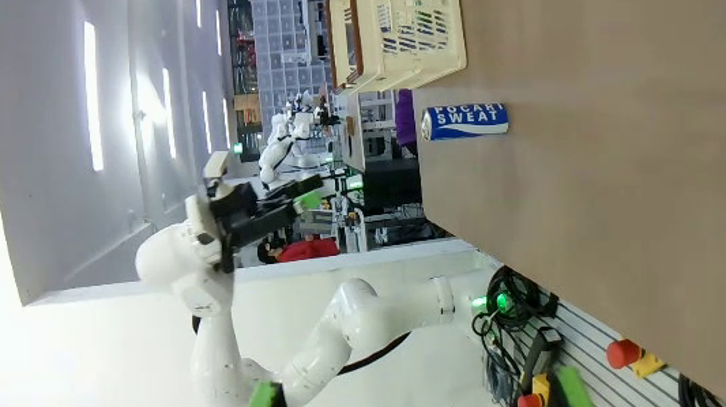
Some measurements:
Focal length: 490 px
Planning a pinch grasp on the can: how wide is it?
5.0 centimetres or so.
